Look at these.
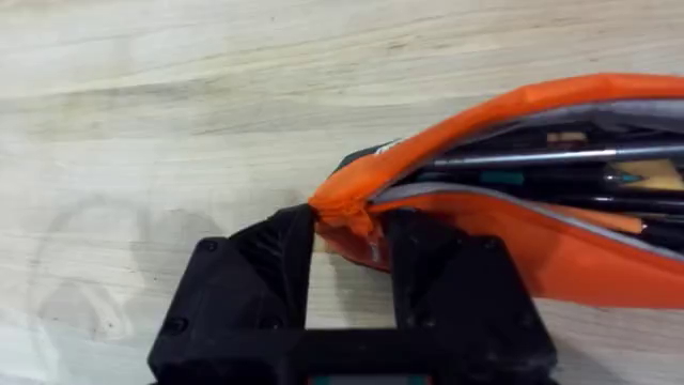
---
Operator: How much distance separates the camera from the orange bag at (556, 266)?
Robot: 19.7 cm
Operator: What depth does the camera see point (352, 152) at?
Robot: 28.1 cm
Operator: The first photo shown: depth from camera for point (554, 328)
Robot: 23.9 cm
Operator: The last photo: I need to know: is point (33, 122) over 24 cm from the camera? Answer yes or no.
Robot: yes
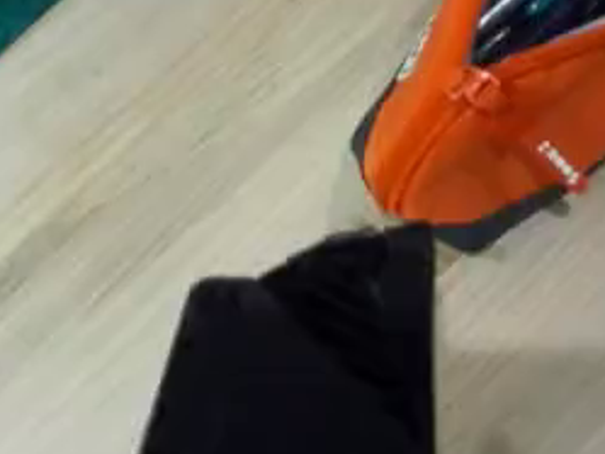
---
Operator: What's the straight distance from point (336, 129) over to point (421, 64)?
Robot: 8.4 cm
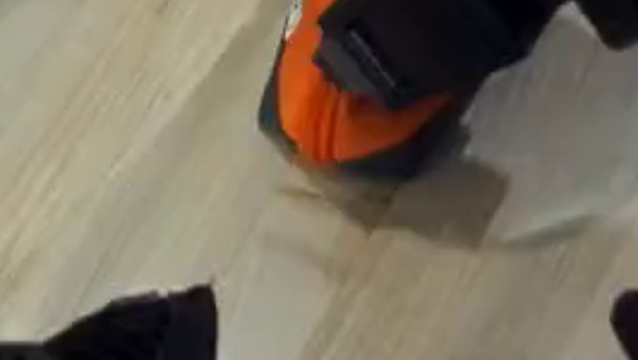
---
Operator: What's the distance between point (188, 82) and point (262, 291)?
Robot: 10.9 cm
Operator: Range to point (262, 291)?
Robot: 37.2 cm
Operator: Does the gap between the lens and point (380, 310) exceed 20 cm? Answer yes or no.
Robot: yes
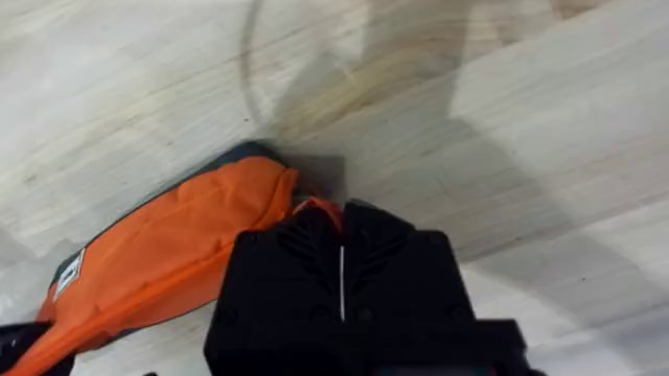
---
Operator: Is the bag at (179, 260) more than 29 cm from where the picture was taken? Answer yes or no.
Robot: no
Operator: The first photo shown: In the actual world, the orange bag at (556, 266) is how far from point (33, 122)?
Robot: 46.4 cm
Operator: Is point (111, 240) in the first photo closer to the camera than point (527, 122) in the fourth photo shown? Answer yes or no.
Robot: no
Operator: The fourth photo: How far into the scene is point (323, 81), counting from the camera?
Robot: 24.8 cm
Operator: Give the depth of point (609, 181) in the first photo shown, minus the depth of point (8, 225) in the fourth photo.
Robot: -10.7 cm
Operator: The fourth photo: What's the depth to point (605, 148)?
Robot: 24.7 cm
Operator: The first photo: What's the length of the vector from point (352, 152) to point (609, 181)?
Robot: 15.5 cm
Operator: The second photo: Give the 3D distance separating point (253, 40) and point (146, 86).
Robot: 5.4 cm
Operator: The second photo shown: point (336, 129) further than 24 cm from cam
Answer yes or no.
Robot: yes
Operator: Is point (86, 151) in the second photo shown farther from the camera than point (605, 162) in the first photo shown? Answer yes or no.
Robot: yes
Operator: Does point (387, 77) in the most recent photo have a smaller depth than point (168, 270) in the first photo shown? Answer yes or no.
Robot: yes
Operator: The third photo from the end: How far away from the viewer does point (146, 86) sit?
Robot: 42.2 cm
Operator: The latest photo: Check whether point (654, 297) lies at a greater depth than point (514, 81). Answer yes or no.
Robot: yes
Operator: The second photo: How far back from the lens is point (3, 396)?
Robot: 40.1 cm
